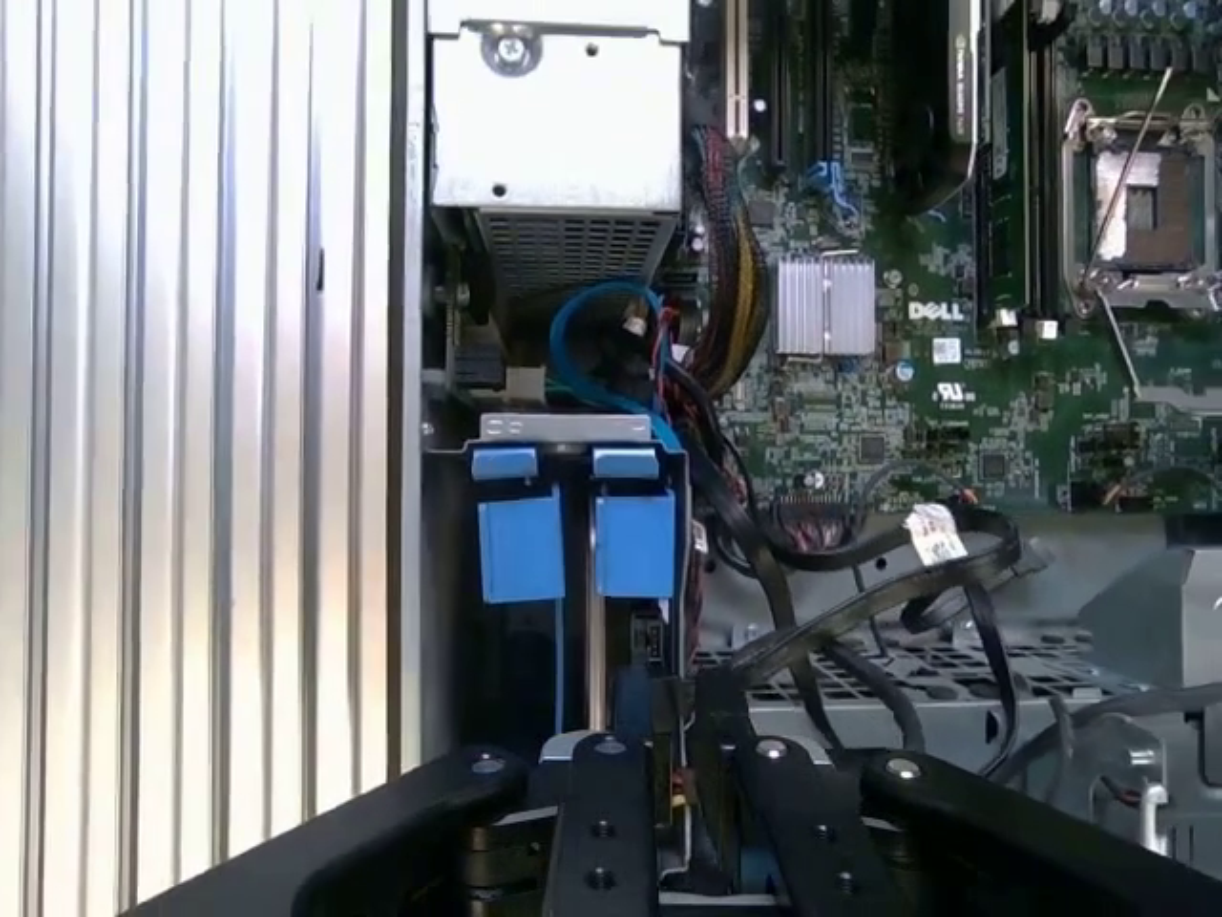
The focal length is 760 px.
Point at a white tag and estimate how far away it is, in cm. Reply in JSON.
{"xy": [930, 526], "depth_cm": 22.6}
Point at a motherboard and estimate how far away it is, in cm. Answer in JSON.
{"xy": [1037, 358], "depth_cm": 34.5}
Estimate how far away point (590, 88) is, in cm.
18.8
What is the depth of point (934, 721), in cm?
25.9
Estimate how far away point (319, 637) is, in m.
0.34
